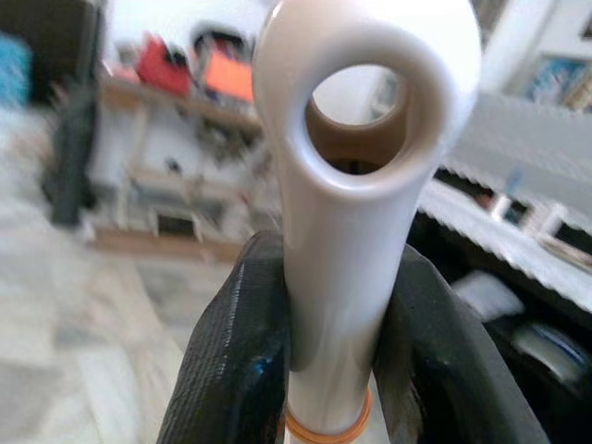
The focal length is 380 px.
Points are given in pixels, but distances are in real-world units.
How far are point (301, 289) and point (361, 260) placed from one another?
0.013 m

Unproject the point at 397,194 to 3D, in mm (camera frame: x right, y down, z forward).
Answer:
(15, -4, 58)

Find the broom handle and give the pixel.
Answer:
(355, 176)

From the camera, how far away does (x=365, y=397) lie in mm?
90

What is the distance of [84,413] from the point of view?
0.958 m

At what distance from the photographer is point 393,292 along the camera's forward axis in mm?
72

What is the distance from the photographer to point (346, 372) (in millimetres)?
78

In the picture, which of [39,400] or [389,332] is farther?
[39,400]

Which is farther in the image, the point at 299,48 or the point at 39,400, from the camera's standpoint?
the point at 39,400

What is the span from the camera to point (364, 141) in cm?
6.7

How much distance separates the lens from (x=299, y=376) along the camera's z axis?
80mm

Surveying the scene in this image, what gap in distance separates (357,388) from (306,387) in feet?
0.039

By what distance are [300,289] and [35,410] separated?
3.854ft

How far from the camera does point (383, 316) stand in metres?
0.074

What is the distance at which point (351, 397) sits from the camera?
85 millimetres

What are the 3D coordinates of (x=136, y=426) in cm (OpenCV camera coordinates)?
(-42.6, 54.3, 97.5)

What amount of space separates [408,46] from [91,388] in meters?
1.217
